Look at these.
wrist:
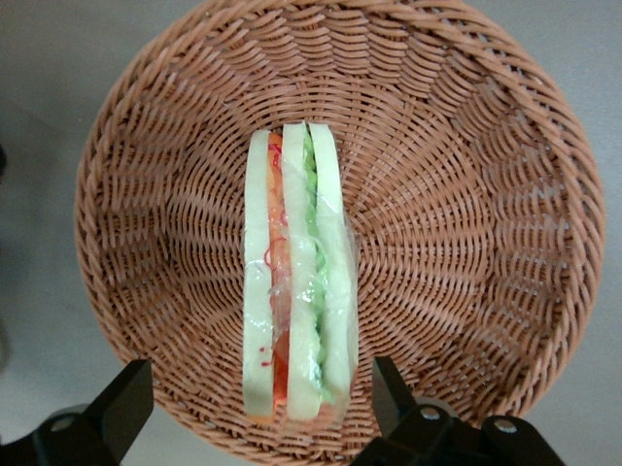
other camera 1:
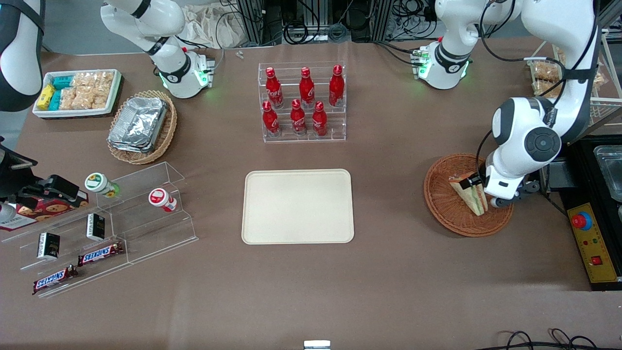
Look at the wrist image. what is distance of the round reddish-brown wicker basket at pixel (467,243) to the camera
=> 9.5 inches.
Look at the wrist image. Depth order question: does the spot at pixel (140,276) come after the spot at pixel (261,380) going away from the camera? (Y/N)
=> Y.
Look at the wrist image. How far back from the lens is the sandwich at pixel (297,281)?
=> 6.9 inches.
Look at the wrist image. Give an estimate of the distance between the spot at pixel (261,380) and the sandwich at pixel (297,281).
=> 1.9 inches.
